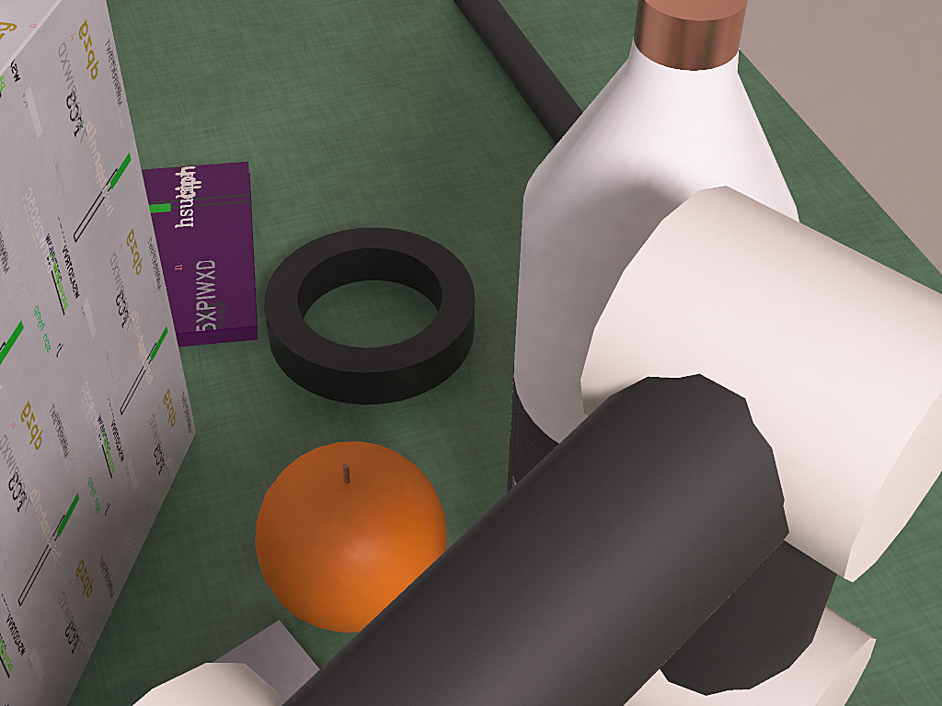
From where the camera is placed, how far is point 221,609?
58.7 centimetres

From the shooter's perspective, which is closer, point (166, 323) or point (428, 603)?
point (428, 603)

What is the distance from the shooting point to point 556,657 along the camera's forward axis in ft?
0.886

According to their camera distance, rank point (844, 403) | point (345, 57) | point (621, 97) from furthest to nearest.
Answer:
point (345, 57) > point (621, 97) > point (844, 403)

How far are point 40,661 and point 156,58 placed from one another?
487 mm

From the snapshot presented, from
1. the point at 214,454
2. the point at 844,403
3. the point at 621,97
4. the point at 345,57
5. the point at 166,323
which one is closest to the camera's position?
the point at 844,403

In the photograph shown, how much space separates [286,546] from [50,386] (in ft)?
0.377

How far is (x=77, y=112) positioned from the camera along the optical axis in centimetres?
47.4

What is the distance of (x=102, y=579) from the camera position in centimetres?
56.8

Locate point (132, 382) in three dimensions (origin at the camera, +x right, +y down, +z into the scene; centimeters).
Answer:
(-14.5, 1.3, 56.5)

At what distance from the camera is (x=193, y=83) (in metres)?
0.866

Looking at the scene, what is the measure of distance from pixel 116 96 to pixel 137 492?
18.4 cm

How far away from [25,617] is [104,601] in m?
0.076

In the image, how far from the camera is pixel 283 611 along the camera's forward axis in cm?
58.7

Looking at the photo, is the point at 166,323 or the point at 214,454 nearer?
the point at 166,323

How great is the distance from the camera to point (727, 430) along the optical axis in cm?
28.5

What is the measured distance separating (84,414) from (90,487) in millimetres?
36

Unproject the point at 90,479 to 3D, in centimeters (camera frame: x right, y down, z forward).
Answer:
(-15.5, 5.2, 53.8)

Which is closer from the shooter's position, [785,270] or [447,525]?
[785,270]

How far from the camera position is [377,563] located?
531 mm

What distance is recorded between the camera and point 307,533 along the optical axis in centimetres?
53.2

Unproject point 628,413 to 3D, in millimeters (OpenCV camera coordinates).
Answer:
(35, 13, 294)

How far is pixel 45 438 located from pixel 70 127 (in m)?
0.116
